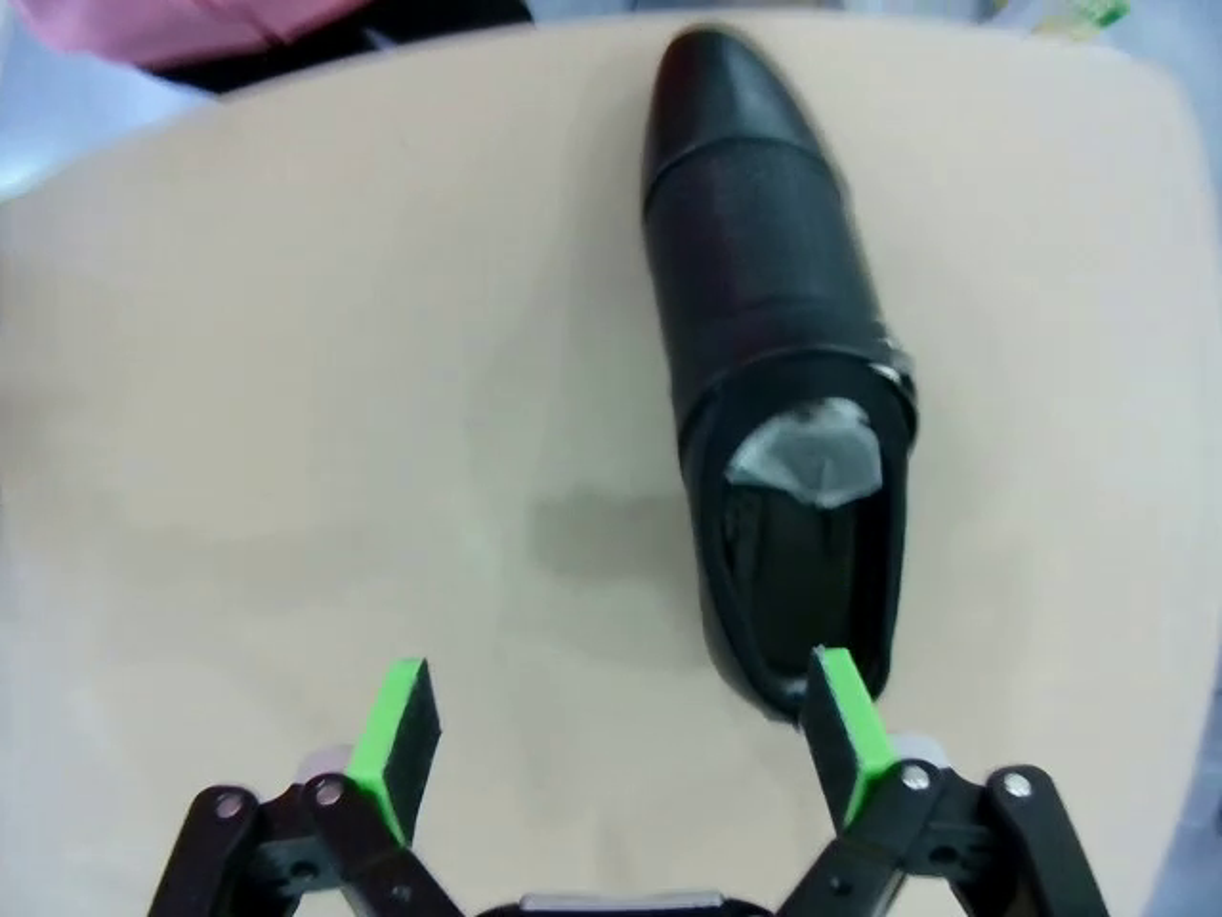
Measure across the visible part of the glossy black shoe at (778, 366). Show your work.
True size ≈ 7.3 cm
Edge pixels: (672, 383), (896, 348)
Apparent size = √((896 − 672)² + (383 − 348)²) = 227 px
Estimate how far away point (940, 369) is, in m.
0.285
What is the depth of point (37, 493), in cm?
30.8
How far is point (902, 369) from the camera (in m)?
0.206
